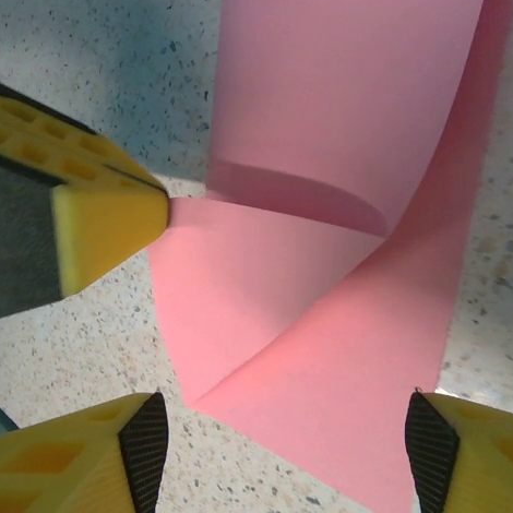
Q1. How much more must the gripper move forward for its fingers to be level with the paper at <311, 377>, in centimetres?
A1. 4.7 centimetres

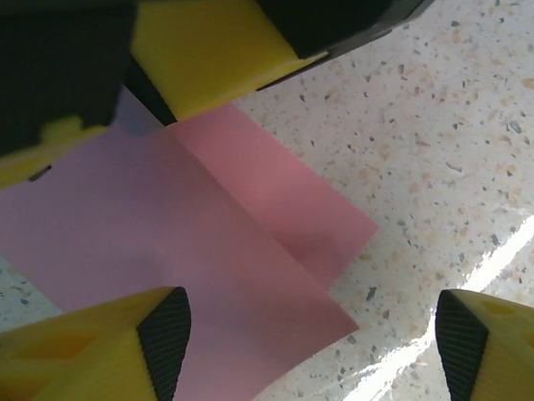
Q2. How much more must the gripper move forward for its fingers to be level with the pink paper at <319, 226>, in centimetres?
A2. 4.5 centimetres

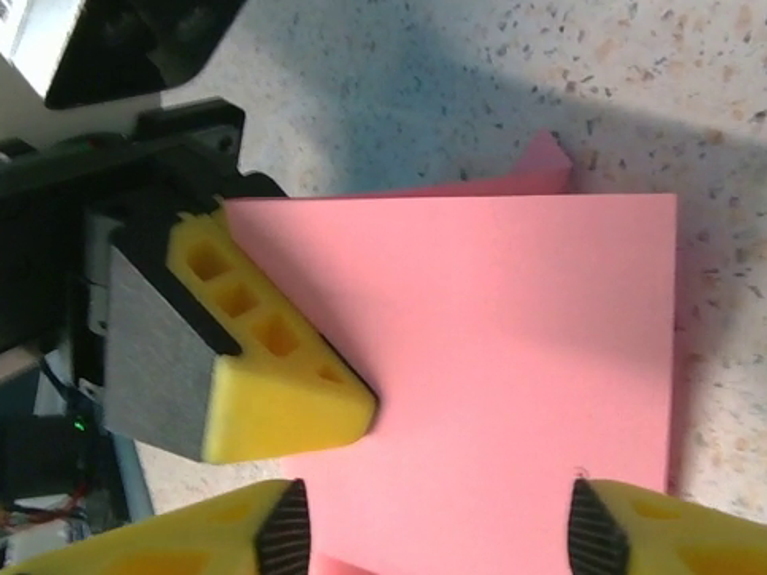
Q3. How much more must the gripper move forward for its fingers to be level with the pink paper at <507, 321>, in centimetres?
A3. 3.7 centimetres

